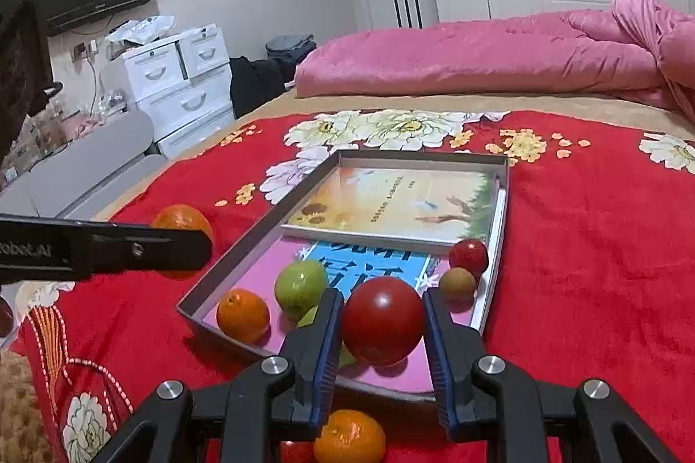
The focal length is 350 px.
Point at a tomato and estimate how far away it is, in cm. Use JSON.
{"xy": [383, 311], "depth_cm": 10.4}
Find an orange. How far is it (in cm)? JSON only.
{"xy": [348, 448], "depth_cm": 15.3}
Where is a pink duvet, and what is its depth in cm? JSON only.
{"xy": [501, 54], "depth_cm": 70.0}
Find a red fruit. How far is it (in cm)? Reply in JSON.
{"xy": [469, 255], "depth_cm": 26.2}
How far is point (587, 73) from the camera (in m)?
0.61
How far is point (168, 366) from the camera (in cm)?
22.6
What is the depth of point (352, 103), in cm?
77.6
